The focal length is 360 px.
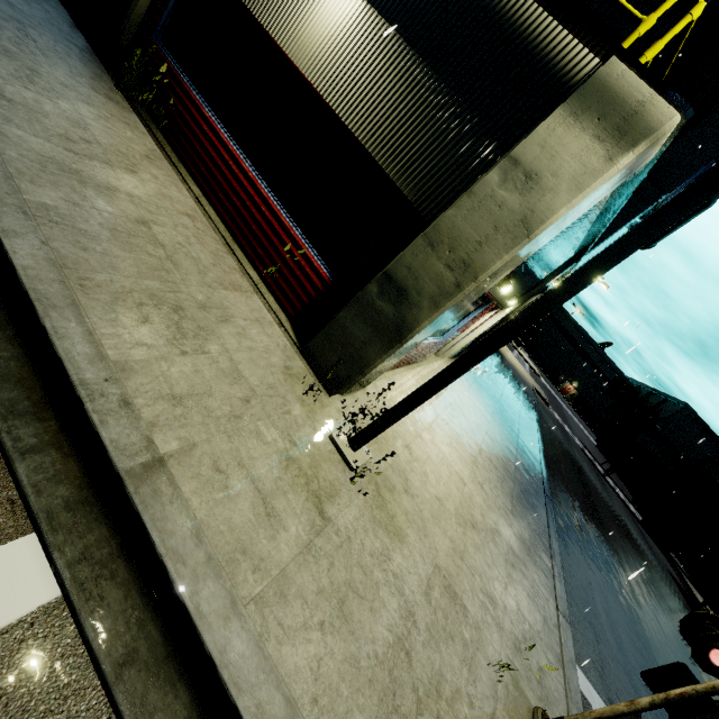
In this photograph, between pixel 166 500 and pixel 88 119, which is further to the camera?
pixel 88 119

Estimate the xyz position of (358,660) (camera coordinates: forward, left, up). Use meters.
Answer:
(2.89, 0.00, -2.42)

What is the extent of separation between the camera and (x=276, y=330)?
17.0ft

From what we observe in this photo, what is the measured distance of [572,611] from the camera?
24.4 ft

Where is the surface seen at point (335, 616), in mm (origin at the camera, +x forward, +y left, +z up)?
(2982, 200, -2130)

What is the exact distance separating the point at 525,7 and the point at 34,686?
714 centimetres

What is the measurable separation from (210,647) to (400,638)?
6.29ft

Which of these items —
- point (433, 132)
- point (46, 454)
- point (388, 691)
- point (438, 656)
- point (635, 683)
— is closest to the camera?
point (46, 454)

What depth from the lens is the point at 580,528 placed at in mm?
12531

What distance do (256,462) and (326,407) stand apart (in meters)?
1.61

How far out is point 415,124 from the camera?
15.7 feet

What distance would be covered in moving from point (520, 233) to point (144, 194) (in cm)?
487

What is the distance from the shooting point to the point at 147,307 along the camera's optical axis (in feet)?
11.8

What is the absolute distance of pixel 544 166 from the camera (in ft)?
13.2

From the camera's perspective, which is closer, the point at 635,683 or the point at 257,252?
the point at 257,252

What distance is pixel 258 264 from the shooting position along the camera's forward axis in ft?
19.8

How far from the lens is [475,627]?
4.27 meters

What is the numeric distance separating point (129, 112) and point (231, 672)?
785 cm

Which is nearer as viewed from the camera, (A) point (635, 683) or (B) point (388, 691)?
(B) point (388, 691)

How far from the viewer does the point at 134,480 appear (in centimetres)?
246

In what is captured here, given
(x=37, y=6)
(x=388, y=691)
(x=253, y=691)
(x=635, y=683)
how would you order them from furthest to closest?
(x=635, y=683) > (x=37, y=6) > (x=388, y=691) > (x=253, y=691)

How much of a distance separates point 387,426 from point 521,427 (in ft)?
41.1

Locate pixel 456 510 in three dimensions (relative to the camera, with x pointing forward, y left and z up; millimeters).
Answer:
(5812, -1571, -2443)
